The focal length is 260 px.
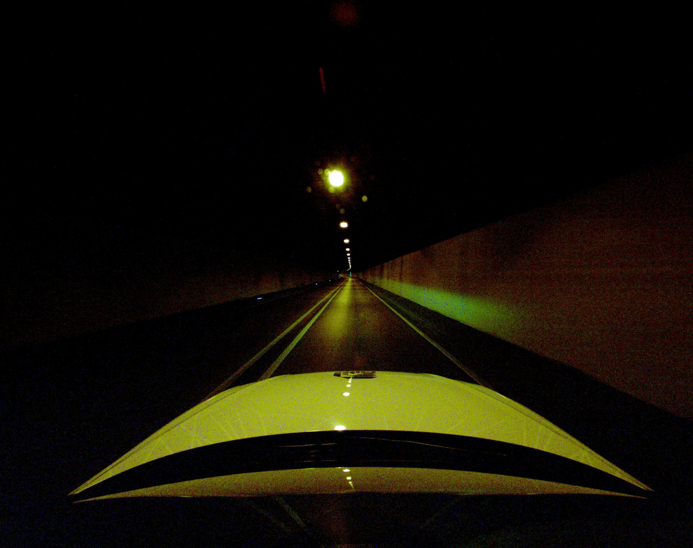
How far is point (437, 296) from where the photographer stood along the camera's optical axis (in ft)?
31.9

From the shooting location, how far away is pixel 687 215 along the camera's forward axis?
2514mm

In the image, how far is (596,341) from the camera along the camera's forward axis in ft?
11.1

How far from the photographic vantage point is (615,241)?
3.19 meters

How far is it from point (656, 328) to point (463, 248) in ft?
16.3

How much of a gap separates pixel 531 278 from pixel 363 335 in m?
3.85

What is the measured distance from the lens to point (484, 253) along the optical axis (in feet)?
20.8

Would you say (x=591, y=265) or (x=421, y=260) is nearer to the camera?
(x=591, y=265)

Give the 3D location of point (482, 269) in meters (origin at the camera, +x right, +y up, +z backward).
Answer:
(3.24, 0.06, -6.43)

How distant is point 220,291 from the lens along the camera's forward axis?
12.5m

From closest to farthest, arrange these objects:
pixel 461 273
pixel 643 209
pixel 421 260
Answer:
1. pixel 643 209
2. pixel 461 273
3. pixel 421 260

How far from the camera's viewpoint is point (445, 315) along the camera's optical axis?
883 cm

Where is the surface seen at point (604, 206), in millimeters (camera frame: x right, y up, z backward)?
(3252, 839, -3335)

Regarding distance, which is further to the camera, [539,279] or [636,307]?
[539,279]

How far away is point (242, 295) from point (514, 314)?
13.7 m

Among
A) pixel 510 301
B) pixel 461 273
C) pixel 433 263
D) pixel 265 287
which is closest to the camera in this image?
pixel 510 301

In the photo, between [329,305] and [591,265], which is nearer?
[591,265]

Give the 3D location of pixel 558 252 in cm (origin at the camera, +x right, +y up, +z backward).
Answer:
(325, 31, -407)

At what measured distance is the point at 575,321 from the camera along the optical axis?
3712mm

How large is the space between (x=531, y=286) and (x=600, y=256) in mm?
1372

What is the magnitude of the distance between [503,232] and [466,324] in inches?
111

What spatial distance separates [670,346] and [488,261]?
3689 mm

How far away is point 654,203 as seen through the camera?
279 cm
